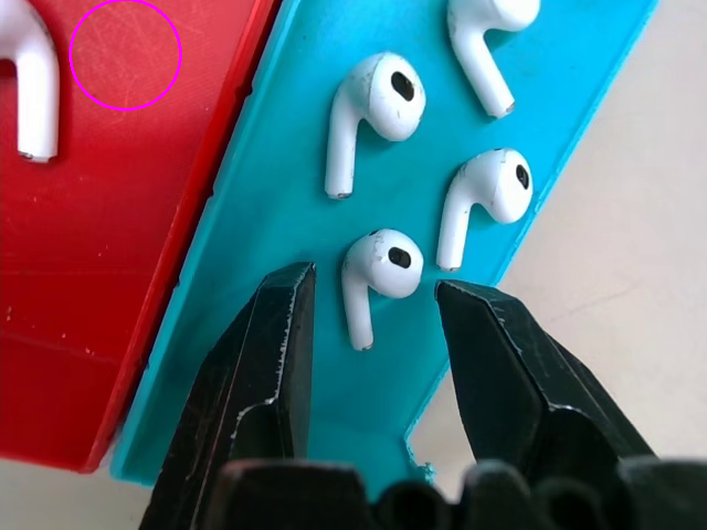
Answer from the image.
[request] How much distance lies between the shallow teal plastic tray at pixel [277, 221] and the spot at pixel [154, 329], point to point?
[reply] 1.4 inches
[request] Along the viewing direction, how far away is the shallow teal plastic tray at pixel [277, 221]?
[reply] 3.7 inches
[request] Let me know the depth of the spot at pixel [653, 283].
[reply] 4.8 inches
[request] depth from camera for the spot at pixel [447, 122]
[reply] 3.8 inches
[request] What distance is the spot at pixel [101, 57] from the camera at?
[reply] 3.2 inches
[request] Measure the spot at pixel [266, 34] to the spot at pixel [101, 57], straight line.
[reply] 1.4 inches
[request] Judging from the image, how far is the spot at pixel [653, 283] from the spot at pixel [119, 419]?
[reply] 5.4 inches
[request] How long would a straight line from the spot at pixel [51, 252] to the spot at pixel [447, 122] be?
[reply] 3.5 inches
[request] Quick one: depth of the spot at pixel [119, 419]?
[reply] 3.0 inches
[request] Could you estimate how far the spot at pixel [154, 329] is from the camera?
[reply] 2.8 inches
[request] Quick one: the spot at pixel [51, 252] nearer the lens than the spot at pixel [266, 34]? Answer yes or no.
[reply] no
